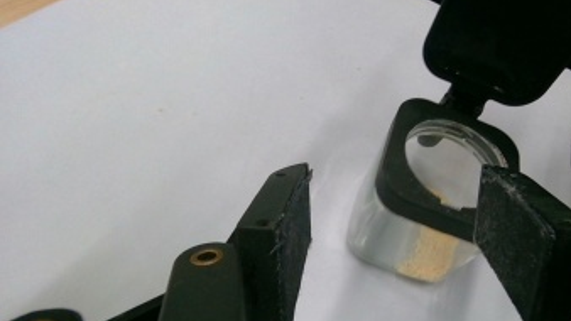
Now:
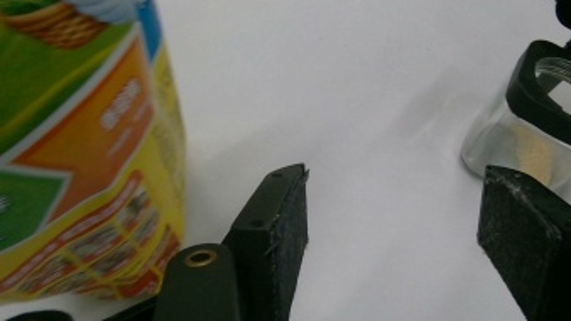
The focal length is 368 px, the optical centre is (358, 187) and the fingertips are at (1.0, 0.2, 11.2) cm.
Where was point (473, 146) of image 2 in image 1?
[359, 229]
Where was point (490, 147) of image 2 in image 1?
[378, 231]
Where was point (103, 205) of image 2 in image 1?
out of view
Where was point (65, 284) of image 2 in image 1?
out of view
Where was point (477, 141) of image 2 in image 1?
[361, 224]
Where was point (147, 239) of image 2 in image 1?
out of view
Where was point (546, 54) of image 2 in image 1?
[421, 119]
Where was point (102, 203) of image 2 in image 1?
out of view
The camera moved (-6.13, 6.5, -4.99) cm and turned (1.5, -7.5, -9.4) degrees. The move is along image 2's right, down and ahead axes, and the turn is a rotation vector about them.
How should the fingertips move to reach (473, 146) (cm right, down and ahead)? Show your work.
Same point in image 1: (359, 229)
Lens distortion: small
Without the rotation = (359, 229) rotated by (-1.5, 7.5, 9.4) degrees = (400, 243)
Parallax in y = 243 - 146 = 97 px
Pixels from centre = 243 - 187 = 56 px
Depth = (focal length · move down - pixels from centre · move ahead) / parallax = (368 · 6.5 - 56 · (-4.99)) / 97 = (2392 - (-279.44)) / 97 = 2671.44 / 97 = 27.5 cm
Right of the camera = (x - centre x) · depth / focal length = (473 - 358) · 27.5 / 368 = 8.6 cm
Down from the camera = (y - centre y) · depth / focal length = (146 - 187) · 27.5 / 368 = -3.1 cm
From the fingertips = (right, down, depth) - fingertips = (8.6, -3.1, 27.5) - (1.0, 0.2, 11.2) = (7.6, -3.3, 16.3) cm
Between the fingers? no
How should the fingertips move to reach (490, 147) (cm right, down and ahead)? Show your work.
Same point in image 1: (378, 231)
Lens distortion: small
Without the rotation = (378, 231) rotated by (-1.5, 7.5, 9.4) degrees = (418, 248)
Parallax in y = 248 - 147 = 101 px
Pixels from centre = 248 - 187 = 61 px
Depth = (focal length · move down - pixels from centre · move ahead) / parallax = (368 · 6.5 - 61 · (-4.99)) / 101 = (2392 - (-304.39)) / 101 = 2696.39 / 101 = 26.7 cm
Right of the camera = (x - centre x) · depth / focal length = (490 - 358) · 26.7 / 368 = 9.6 cm
Down from the camera = (y - centre y) · depth / focal length = (147 - 187) · 26.7 / 368 = -2.9 cm
From the fingertips = (right, down, depth) - fingertips = (9.6, -2.9, 26.7) - (1.0, 0.2, 11.2) = (8.6, -3.1, 15.5) cm
Between the fingers? no
